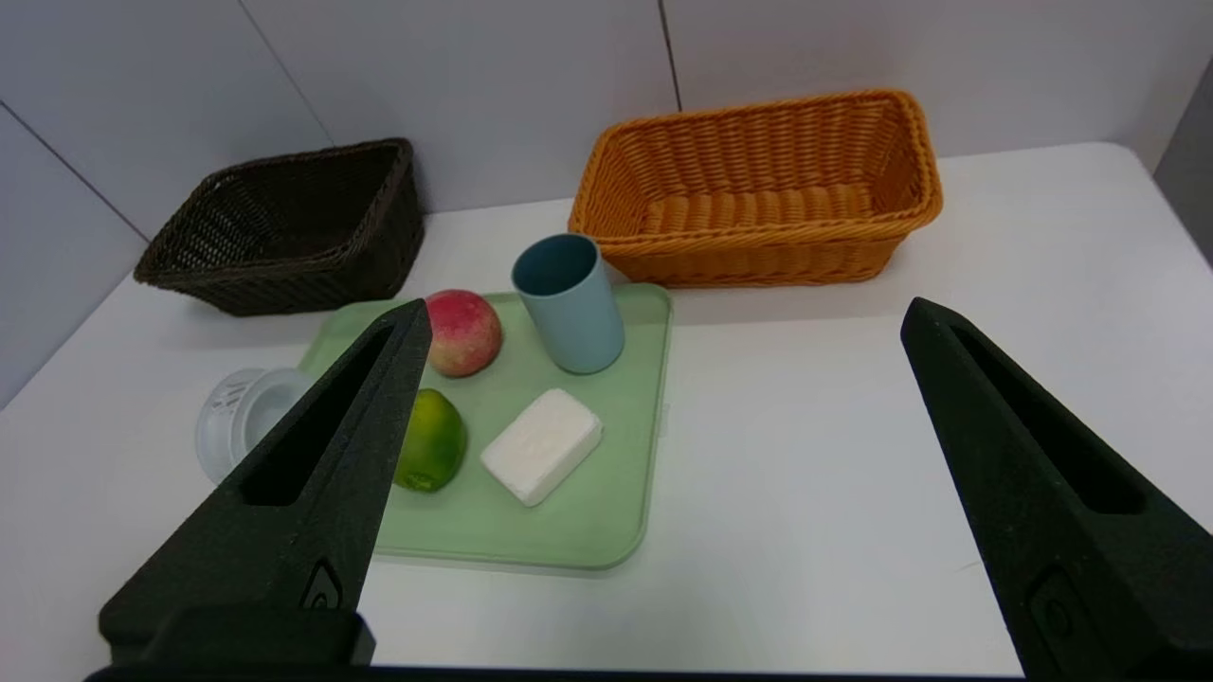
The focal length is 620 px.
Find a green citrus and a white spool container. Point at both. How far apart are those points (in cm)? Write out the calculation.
Green citrus: pixel (439, 444), depth ~ 45.9 cm
White spool container: pixel (231, 422), depth ~ 45.5 cm
Difference in the image plane ~ 15.5 cm
Depth difference = 45.9 - 45.5 = 0.4 cm
Distance = sqrt(difference in the image plane**2 + depth difference**2) = sqrt(15.5**2 + 0.4**2) = 15.5 cm
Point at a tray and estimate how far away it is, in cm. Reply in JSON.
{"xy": [587, 529], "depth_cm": 43.4}
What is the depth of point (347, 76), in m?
0.635
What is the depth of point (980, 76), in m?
0.531
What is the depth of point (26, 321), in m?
0.751
